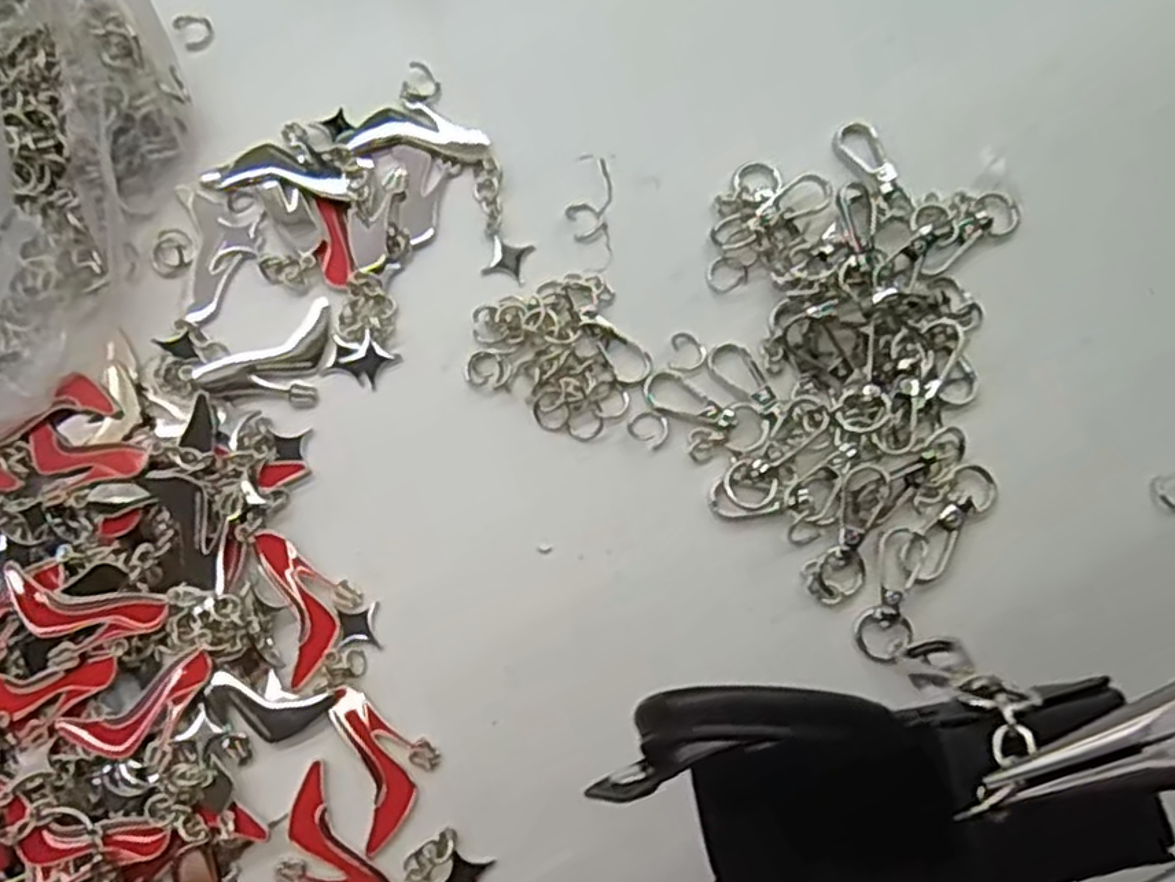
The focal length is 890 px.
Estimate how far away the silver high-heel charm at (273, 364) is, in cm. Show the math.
Edges: (192, 387), (333, 315)
Physical size ~ 5.0 cm
Apparent size = sqrt((333 - 192)**2 + (387 - 315)**2) = 158 px
Depth = focal length * physical size / apparent size = 890 * 5.0 / 158 = 28.2 cm
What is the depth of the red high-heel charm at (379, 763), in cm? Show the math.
Edges: (341, 689), (381, 854)
Physical size ~ 4.9 cm
Apparent size = sqrt((381 - 341)**2 + (854 - 689)**2) = 170 px
Depth = focal length * physical size / apparent size = 890 * 4.9 / 170 = 25.7 cm
